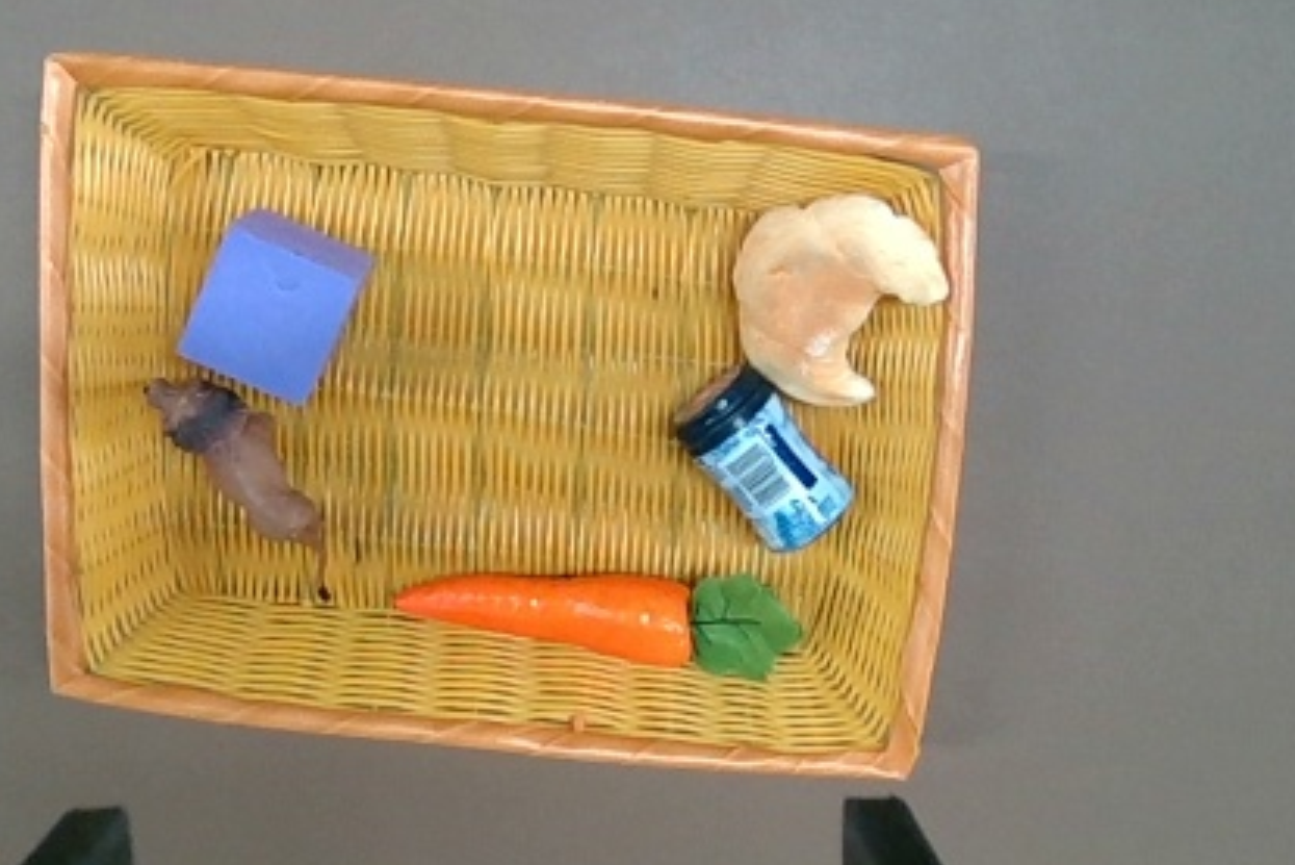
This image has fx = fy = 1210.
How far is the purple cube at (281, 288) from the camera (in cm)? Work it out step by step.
True size ≈ 7.2 cm
Edges: (241, 379), (308, 228)
Size in the image = √((308 - 241)² + (379 - 228)²) = 165 px
Depth = focal length · true size / size in the image = 1210 · 7.2 / 165 = 52.8 cm
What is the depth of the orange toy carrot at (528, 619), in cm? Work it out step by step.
True size ≈ 12.6 cm
Edges: (429, 619), (691, 619)
Size in the image = 691 - 429 = 262 px
Depth = focal length · true size / size in the image = 1210 · 12.6 / 262 = 58.2 cm
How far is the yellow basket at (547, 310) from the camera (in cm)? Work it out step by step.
True size ≈ 39.2 cm
Edges: (46, 378), (959, 464)
Size in the image = √((959 - 46)² + (464 - 378)²) = 917 px
Depth = focal length · true size / size in the image = 1210 · 39.2 / 917 = 51.7 cm
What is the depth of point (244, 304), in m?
0.511
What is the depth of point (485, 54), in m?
0.559
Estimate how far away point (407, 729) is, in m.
0.540
